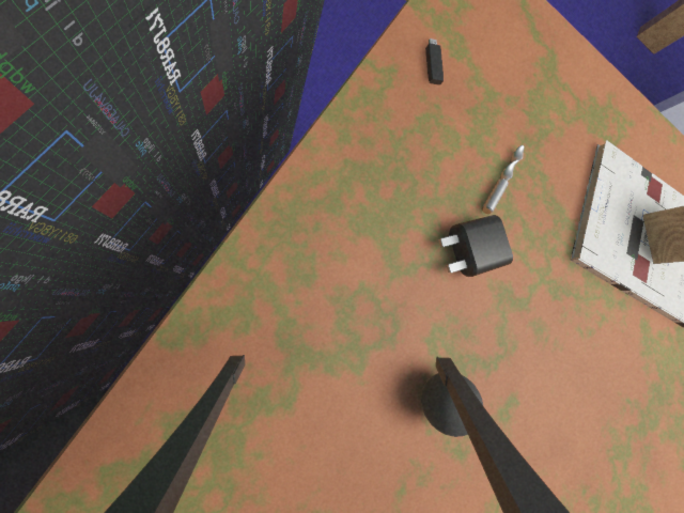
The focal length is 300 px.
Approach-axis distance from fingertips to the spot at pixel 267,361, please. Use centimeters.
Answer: ~5.1 cm
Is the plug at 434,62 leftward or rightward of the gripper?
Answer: Right
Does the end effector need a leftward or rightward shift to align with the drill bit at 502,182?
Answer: Right
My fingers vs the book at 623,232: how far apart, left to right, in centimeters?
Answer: Right 29.4 cm
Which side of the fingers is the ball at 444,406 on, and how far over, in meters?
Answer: Right 0.069 m
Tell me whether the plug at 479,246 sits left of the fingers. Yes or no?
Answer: No
